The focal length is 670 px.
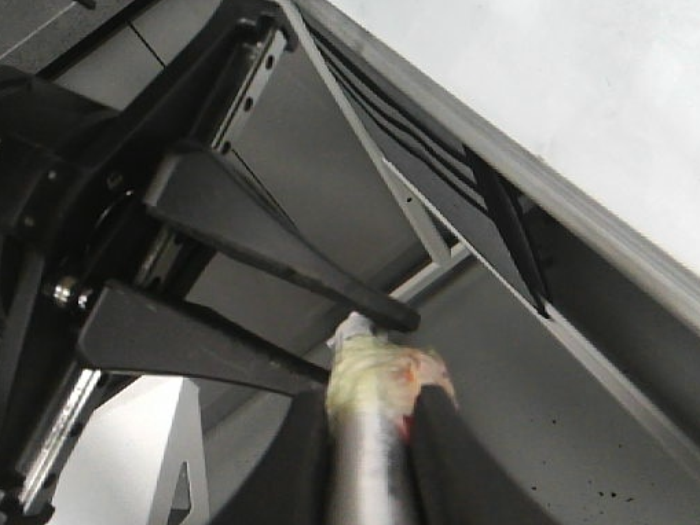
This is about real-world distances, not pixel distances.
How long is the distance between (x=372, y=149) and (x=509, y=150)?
2.658ft

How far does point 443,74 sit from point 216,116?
0.234 meters

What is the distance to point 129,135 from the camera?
0.589 feet

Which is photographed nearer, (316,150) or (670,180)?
(670,180)

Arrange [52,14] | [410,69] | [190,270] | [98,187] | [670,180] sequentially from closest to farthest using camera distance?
[98,187], [190,270], [670,180], [410,69], [52,14]

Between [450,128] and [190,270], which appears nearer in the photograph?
[190,270]

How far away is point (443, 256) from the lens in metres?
1.429

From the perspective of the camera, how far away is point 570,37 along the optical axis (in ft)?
1.001

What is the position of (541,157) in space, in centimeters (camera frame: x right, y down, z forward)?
(9.7, -5.3, 33.7)

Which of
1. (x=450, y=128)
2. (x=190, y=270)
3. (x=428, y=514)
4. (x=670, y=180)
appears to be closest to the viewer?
(x=428, y=514)

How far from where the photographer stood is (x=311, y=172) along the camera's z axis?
1.222 meters

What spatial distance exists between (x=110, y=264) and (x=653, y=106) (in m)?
0.215

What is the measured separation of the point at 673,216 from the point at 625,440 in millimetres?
996

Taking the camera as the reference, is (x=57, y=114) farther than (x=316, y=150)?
No

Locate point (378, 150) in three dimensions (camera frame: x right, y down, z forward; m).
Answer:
(0.049, -0.192, 1.147)

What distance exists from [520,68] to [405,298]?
1.166m

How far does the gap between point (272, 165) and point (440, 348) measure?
537mm

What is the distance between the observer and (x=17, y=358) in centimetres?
17.7

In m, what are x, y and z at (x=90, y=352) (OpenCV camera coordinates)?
(-0.069, 0.024, 0.182)

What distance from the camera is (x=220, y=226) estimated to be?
174mm

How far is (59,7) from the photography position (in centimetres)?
87.1

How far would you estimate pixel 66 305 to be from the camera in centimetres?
18.1

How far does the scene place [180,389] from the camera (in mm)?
539
